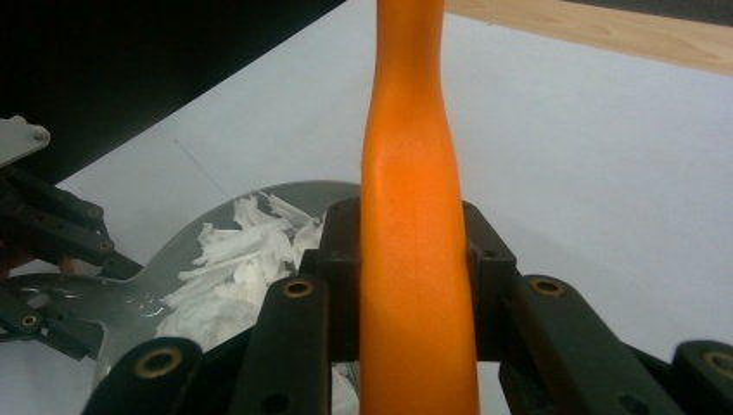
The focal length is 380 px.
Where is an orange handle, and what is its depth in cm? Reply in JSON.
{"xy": [419, 343], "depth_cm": 7.0}
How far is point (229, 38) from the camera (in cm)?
43.6
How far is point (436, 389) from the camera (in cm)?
6.8
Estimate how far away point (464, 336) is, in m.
0.07
